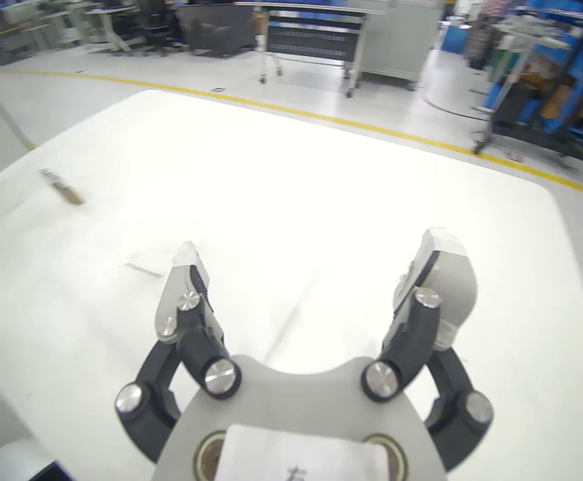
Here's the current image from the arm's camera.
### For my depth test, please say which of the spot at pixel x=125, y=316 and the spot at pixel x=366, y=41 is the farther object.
the spot at pixel x=366, y=41

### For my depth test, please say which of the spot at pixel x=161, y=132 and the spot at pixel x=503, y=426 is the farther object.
the spot at pixel x=161, y=132

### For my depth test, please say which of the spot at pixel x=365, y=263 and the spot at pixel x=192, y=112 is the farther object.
the spot at pixel x=192, y=112

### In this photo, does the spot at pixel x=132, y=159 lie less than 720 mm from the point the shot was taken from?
yep

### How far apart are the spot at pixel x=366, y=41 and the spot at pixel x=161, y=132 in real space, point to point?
2934 mm

